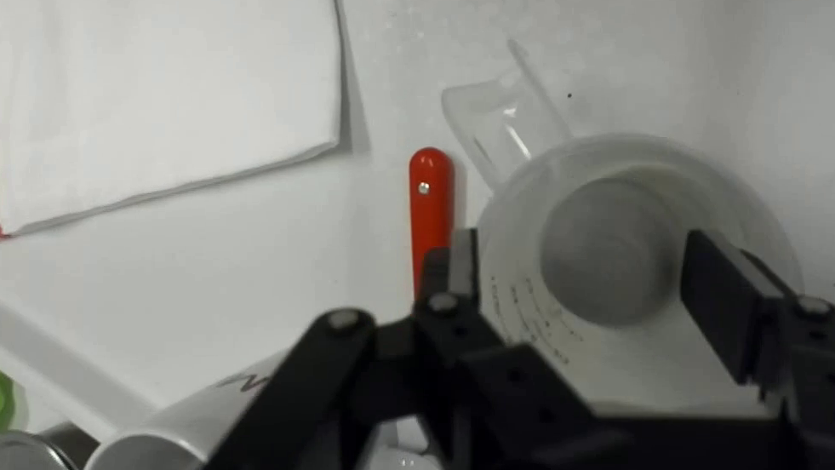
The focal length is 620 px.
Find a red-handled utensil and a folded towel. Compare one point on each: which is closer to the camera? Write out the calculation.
Red-handled utensil: pixel (431, 208), depth ≈ 26.1 cm
Folded towel: pixel (175, 61), depth ≈ 31.3 cm
Comparison: 26.1 < 31.3
Answer: red-handled utensil
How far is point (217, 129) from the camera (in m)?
0.304
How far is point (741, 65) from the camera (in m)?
0.224
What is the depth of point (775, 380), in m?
0.112
